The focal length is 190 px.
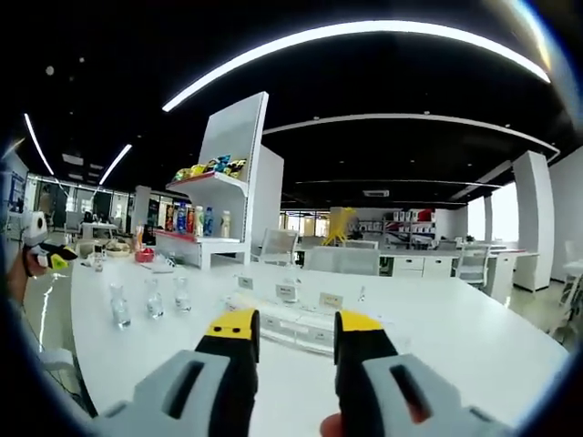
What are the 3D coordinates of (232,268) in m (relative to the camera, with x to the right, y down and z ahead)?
(-0.399, 0.292, 1.077)

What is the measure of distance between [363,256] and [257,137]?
1.10 m

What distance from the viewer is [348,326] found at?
8.8 centimetres

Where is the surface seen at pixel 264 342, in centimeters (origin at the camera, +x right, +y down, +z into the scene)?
(-7.3, 25.9, 33.9)

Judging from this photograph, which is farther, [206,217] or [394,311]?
[206,217]

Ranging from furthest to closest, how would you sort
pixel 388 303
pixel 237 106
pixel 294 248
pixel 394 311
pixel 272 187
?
pixel 272 187, pixel 294 248, pixel 237 106, pixel 388 303, pixel 394 311

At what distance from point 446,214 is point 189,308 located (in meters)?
6.79

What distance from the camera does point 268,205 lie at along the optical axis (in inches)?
142.69

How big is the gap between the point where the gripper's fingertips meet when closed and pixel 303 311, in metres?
0.28

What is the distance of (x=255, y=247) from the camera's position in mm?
3132

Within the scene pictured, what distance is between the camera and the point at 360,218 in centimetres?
577.6

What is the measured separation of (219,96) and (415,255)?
358.4 cm

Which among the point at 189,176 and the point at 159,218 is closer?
the point at 189,176

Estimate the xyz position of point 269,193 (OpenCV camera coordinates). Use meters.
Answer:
(-0.582, -0.500, 3.652)

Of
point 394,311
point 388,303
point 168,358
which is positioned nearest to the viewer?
point 168,358

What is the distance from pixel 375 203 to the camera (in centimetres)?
558.2

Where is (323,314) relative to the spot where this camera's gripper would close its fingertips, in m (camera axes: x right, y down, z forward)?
(0.039, 0.140, 0.230)

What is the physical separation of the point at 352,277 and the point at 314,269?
0.28m

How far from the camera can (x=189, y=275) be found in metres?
0.77

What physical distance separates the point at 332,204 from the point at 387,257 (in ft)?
11.76

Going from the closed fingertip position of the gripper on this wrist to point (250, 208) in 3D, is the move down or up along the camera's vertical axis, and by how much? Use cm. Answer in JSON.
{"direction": "up", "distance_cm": 13.2}

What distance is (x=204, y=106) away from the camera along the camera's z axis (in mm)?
2520

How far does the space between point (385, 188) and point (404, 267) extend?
363.5 cm

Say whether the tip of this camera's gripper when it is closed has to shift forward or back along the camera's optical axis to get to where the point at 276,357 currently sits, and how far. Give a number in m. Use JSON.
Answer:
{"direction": "forward", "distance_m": 0.163}

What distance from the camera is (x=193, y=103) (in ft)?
7.82

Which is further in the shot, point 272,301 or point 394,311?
point 394,311

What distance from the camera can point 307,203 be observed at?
224.39 inches
